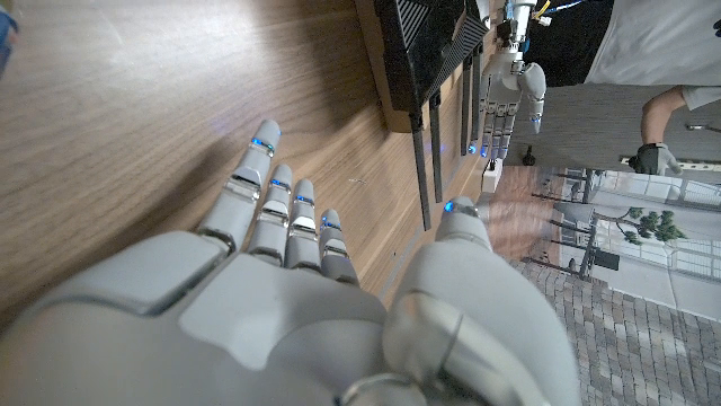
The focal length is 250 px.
### How far does the camera sit from pixel 269,94? In millimeters, please. No need to be exact. Tell me briefly.
Maybe 205 mm.

### depth check: pixel 426,91 beyond pixel 362,187? Reply YES or NO.
NO

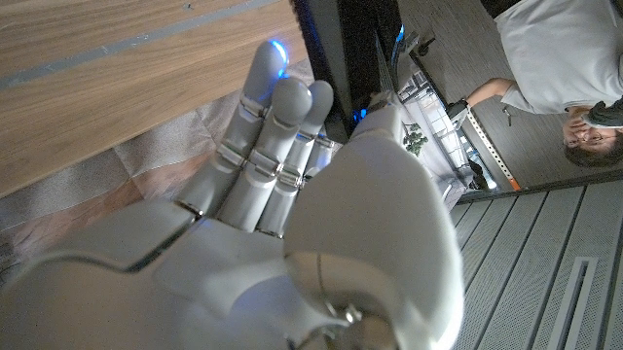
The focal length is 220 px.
### How far does the camera sit from pixel 476,118? In millimeters, please. No need to be exact. Tell me briefly.
Maybe 1862 mm.

### depth check: pixel 535,192 beyond pixel 124,103? Reply YES or NO.
YES

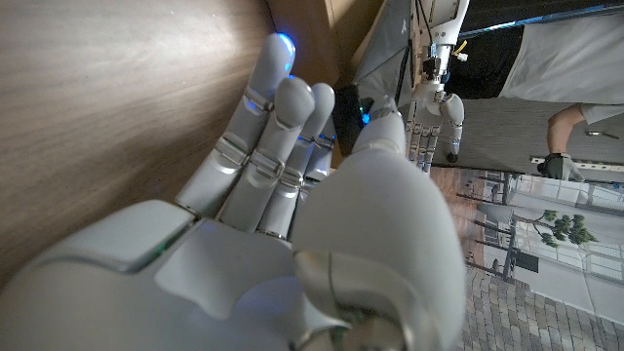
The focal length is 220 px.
### How far does the camera sit from pixel 140,31? In millimeters, please. No need to be exact. Tell me briefly.
Maybe 133 mm.

### depth check: pixel 133,115 beyond pixel 460,173? Reply YES or NO.
NO

